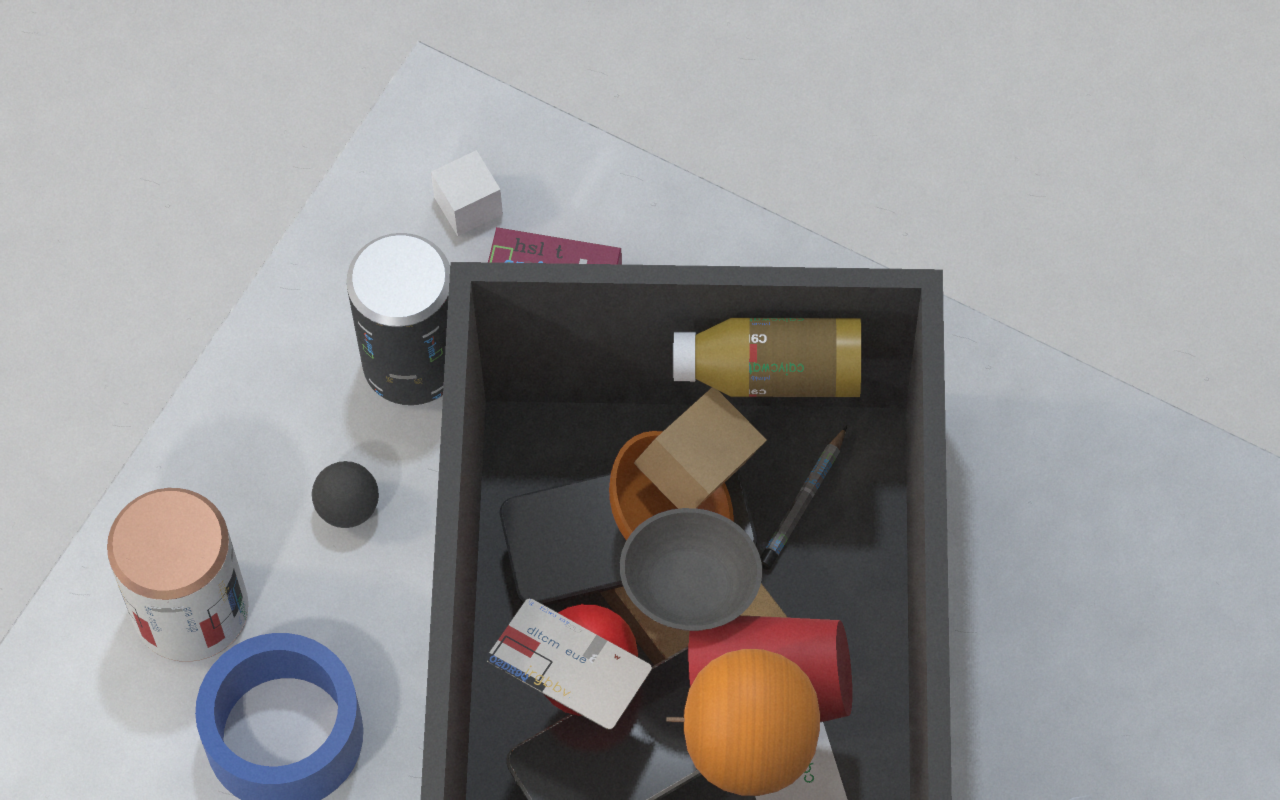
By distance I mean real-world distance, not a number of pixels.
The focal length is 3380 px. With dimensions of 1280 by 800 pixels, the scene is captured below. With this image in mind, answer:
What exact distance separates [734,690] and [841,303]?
0.932 ft

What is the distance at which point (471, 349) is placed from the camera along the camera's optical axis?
6.786 ft

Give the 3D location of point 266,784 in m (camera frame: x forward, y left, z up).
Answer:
(2.043, 0.226, -0.233)

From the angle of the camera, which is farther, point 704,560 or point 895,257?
point 895,257

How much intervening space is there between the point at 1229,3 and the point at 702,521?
1.440 meters

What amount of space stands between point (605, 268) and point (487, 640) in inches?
10.03

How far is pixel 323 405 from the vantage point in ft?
7.241

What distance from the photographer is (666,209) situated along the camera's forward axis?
7.441 feet

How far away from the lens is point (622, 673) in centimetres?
200.0

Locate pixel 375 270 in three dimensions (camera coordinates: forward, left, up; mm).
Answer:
(2112, 166, 81)

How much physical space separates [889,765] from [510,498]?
28.9 centimetres

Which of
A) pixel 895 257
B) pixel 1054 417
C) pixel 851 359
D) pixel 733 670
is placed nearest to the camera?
pixel 733 670

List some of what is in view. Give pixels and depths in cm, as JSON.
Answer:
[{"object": "card", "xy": [569, 663], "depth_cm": 199.7}, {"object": "cube", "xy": [467, 193], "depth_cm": 223.6}]

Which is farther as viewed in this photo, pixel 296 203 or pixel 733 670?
pixel 296 203

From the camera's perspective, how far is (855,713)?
210.5 cm

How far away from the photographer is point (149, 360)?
3.128m

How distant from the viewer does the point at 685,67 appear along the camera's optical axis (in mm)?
3260

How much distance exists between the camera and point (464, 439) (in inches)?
79.64
